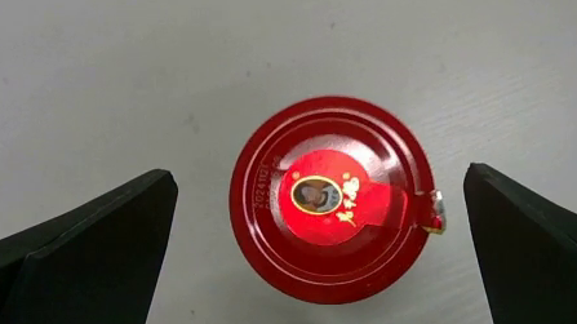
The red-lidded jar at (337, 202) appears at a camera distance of 16.0 cm.
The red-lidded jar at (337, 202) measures 6.6 cm across.
